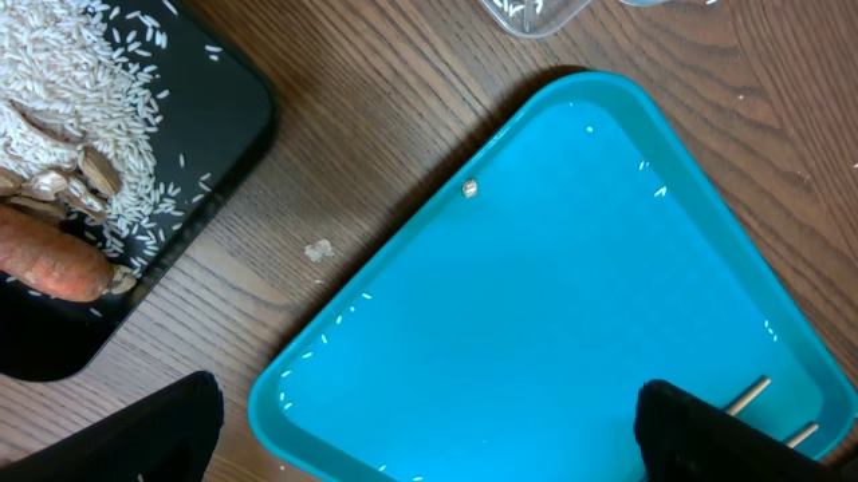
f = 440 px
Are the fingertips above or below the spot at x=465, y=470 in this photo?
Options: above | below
above
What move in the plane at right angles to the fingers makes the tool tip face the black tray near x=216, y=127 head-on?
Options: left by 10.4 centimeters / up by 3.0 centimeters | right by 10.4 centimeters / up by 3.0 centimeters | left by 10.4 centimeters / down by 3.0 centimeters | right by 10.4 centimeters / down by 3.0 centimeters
left by 10.4 centimeters / up by 3.0 centimeters
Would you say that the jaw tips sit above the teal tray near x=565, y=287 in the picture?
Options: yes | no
no
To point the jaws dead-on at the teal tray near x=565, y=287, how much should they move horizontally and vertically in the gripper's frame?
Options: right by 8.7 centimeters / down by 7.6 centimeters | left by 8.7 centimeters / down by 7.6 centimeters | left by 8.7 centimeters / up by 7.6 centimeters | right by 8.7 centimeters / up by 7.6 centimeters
right by 8.7 centimeters / down by 7.6 centimeters
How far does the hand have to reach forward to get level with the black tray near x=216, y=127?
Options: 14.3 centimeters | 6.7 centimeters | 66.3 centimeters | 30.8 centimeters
14.3 centimeters
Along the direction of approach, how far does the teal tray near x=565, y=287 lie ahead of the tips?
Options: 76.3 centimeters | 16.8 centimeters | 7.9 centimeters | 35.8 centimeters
16.8 centimeters
